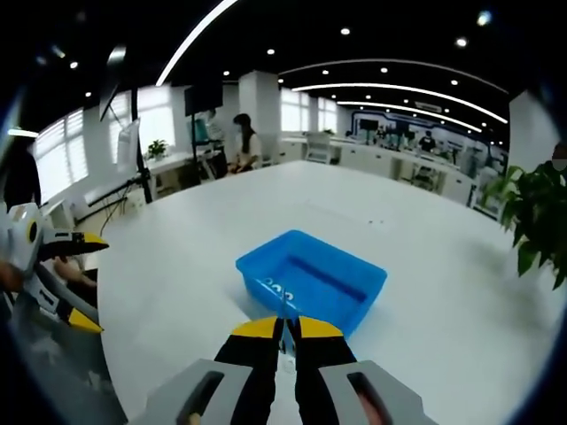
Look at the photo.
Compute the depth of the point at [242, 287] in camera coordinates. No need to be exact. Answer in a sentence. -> From where the picture was taken, the point at [242, 287] is about 266 mm away.
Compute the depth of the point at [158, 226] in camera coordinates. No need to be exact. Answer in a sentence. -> From where the picture was taken, the point at [158, 226] is about 432 mm away.
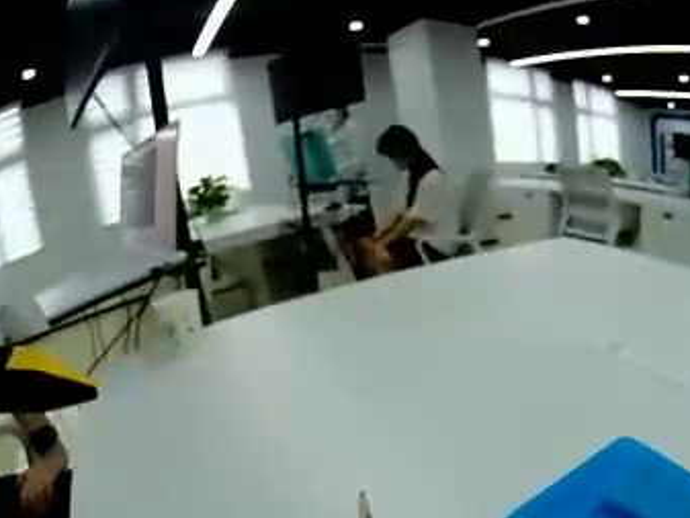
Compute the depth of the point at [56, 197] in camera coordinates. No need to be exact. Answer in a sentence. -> From where the picture was taken, the point at [56, 197] is about 3744 mm away.
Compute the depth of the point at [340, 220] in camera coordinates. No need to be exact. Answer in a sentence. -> From where the picture was taken, the point at [340, 220] is about 2336 mm away.
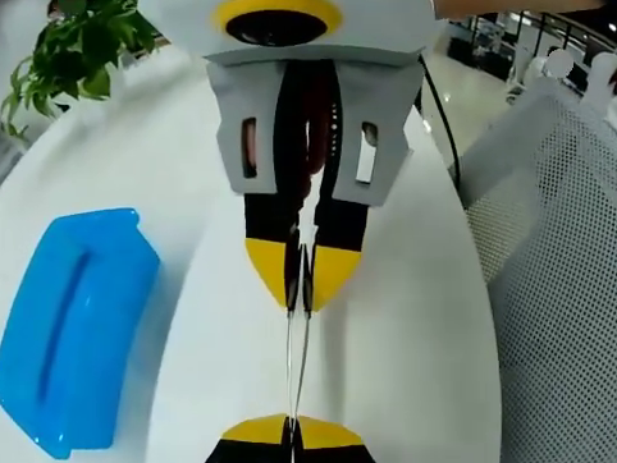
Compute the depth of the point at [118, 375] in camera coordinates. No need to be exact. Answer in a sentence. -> From where the picture was taken, the point at [118, 375] is about 125 mm away.
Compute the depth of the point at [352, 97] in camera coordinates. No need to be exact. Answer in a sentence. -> From where the picture was taken, the point at [352, 97] is about 92 mm away.
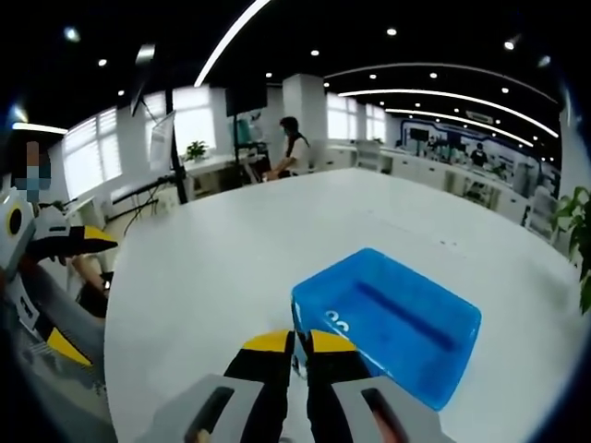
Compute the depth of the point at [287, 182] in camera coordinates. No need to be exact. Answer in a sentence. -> From where the picture was taken, the point at [287, 182] is about 764 mm away.
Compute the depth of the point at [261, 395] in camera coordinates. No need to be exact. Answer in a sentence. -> From where the picture was taken, the point at [261, 395] is about 46 mm away.
